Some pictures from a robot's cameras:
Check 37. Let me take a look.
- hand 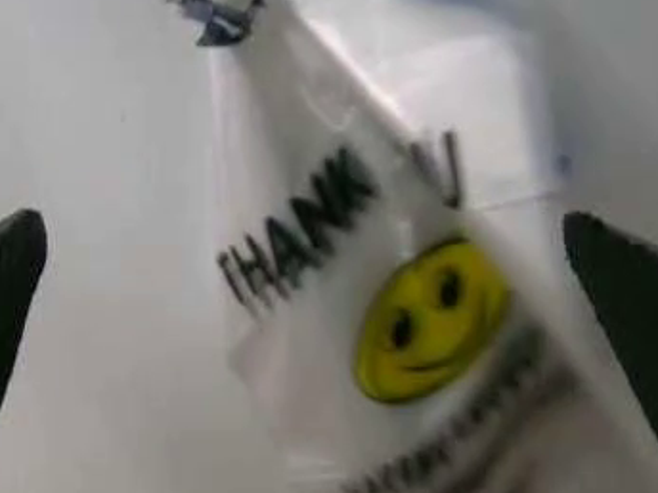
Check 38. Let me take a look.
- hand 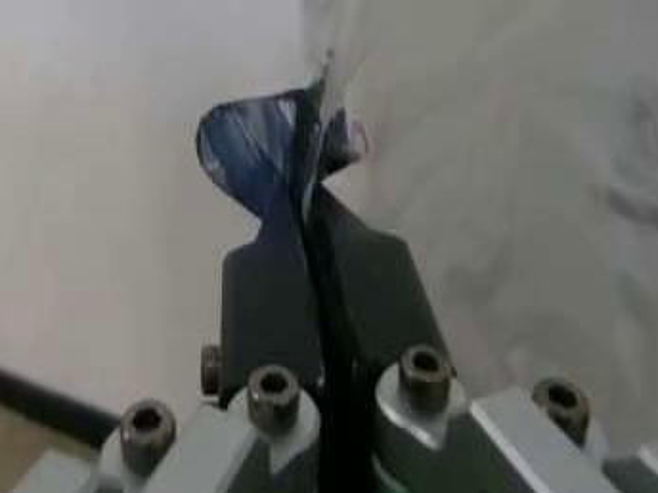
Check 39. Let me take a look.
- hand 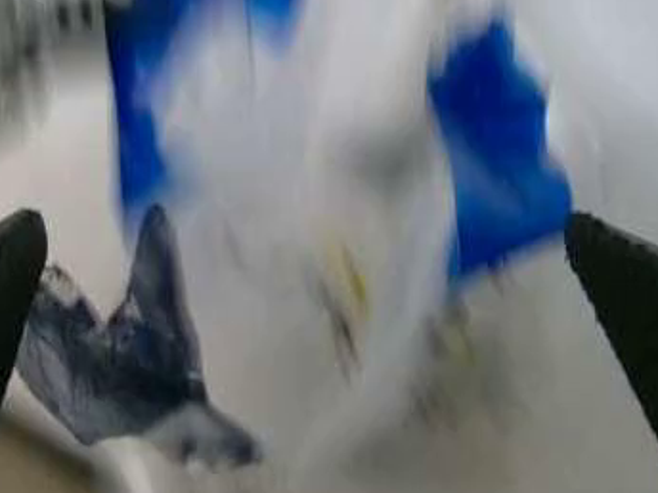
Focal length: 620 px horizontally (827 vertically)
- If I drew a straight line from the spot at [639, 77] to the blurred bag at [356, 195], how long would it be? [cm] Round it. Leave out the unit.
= 21
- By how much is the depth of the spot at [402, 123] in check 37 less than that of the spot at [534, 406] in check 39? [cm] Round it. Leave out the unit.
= 25
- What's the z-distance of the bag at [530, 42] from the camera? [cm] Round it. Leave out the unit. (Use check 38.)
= 47
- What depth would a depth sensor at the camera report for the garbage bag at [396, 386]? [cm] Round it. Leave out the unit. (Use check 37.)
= 40
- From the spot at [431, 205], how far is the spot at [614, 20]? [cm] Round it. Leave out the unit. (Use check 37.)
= 12
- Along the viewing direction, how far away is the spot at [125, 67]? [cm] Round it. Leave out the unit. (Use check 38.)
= 63
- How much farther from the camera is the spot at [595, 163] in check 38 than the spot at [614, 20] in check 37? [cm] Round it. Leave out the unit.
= 15
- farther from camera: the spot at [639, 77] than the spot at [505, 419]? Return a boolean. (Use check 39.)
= False
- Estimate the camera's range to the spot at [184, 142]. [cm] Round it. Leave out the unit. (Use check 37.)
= 42
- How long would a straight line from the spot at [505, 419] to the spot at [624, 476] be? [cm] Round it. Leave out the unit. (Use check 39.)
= 9
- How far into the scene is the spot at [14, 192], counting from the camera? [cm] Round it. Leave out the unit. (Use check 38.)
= 76
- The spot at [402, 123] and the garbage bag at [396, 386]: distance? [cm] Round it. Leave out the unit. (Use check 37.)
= 15
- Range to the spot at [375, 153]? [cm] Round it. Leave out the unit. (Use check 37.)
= 37
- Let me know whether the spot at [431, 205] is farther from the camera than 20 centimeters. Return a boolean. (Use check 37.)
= True
